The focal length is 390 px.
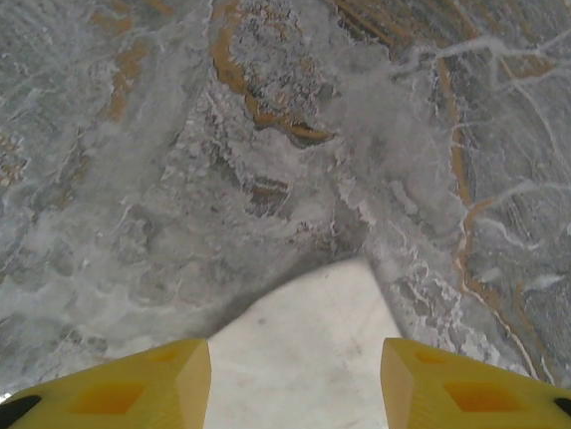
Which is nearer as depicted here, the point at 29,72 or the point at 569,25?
the point at 29,72

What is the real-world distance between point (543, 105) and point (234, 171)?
0.344 feet

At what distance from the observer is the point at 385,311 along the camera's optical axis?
0.131 metres

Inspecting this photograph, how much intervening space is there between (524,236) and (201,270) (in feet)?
0.363

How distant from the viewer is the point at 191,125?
11.3 cm

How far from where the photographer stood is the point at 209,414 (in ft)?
0.418

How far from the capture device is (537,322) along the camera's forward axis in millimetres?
141

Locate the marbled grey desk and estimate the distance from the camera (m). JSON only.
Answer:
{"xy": [265, 123], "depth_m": 0.116}

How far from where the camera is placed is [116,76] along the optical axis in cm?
10.8

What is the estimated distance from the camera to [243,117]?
0.377 feet

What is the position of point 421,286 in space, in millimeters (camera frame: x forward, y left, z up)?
(132, -46, -24)

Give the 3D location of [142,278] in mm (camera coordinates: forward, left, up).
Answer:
(118, 43, -19)

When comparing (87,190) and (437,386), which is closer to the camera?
(437,386)

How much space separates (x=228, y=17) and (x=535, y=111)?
103 millimetres

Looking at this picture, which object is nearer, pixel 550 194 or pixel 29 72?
pixel 29 72

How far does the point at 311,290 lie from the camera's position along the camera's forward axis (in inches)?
4.96

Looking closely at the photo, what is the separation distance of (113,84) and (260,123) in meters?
0.042

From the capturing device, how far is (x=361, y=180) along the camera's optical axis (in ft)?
0.403
